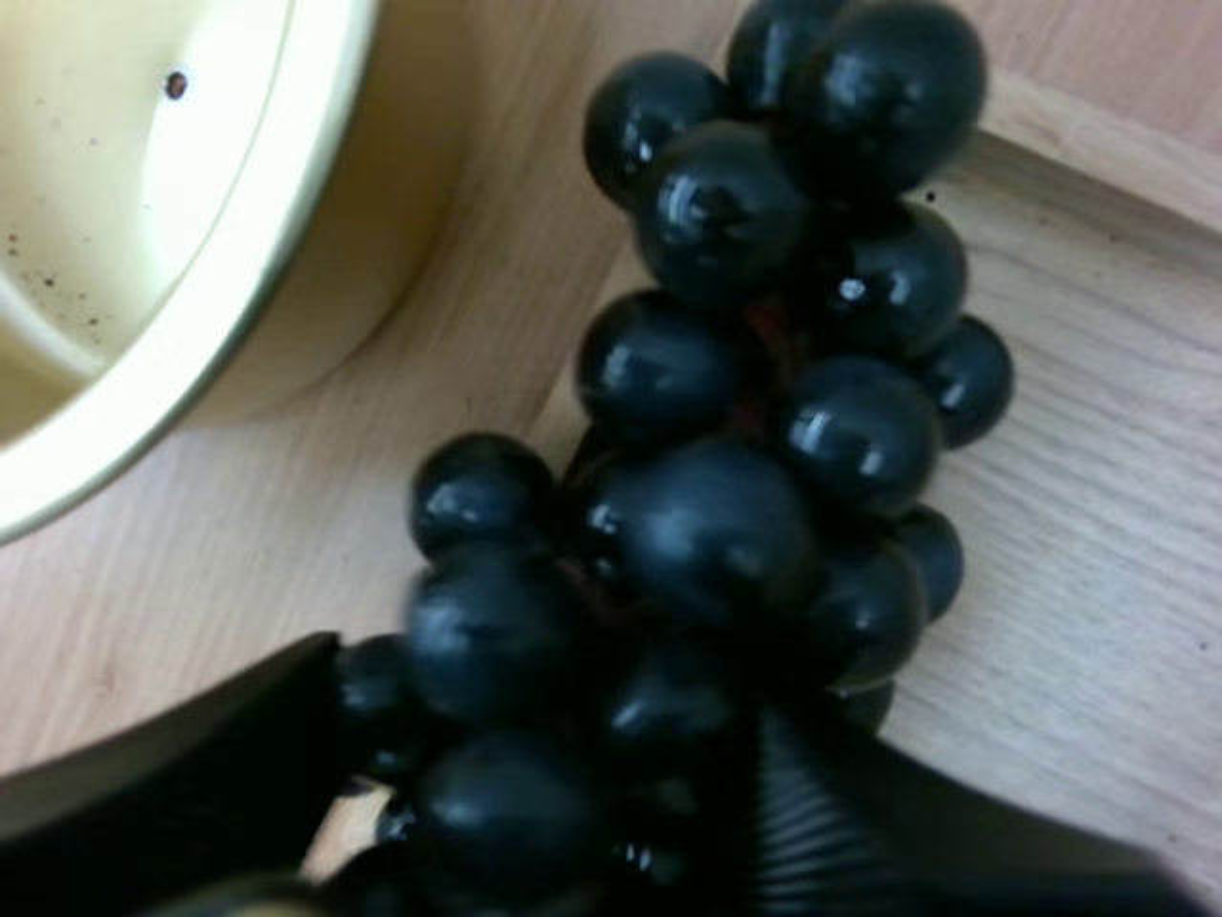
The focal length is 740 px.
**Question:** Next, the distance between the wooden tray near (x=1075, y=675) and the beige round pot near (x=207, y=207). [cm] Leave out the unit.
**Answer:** 18.4

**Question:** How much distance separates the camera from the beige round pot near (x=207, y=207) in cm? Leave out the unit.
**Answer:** 15.1

